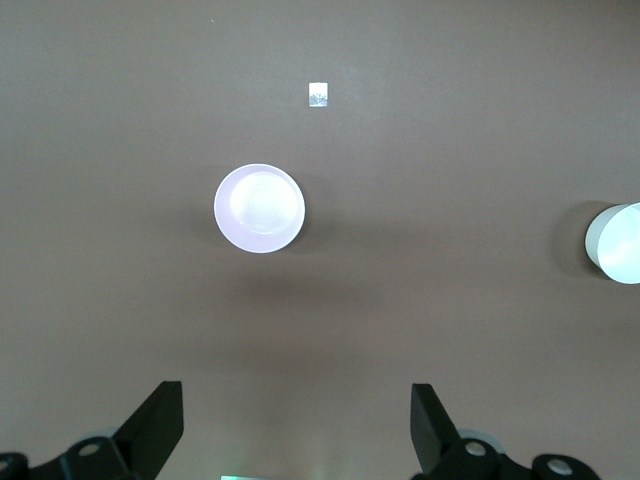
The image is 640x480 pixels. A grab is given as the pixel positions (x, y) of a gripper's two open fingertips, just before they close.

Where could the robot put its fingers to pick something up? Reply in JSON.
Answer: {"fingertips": [[280, 222], [300, 239]]}

